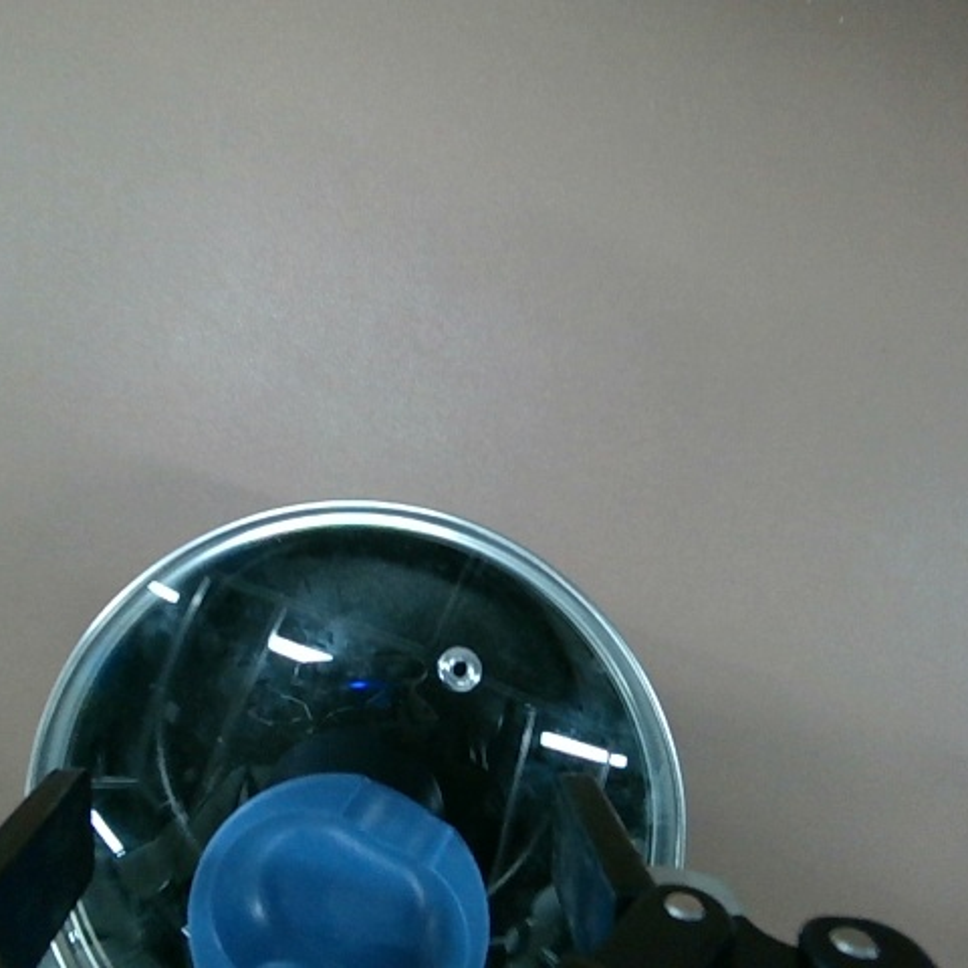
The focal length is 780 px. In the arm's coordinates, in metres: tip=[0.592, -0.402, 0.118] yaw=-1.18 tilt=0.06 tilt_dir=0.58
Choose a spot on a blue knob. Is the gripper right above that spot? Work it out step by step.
Blue knob: pixel (341, 886)
Where the gripper would land: (326, 788)
Error right in the image: about 0.003 m
Error up in the image: about -0.019 m
Image right, in the arm's axes = (cos(yaw), sin(yaw)) = (cos(-1.18), sin(-1.18)) = (0.381, -0.925)
Image up, in the arm's axes = (-sin(yaw), cos(yaw)) = (0.925, 0.381)
Move = error right * image right + error up * image up = 0.003 * (0.381, -0.925) + (-0.019) * (0.925, 0.381) = (-0.016, -0.010) m
Target = tip + move = (0.592, -0.402) + (-0.016, -0.010) = (0.576, -0.412) m
Length of the move = sqrt((-0.016)^2 + (-0.010)^2) = 0.019 m
Lined up (within 0.02 m)? 0.019 < 0.02, so yes
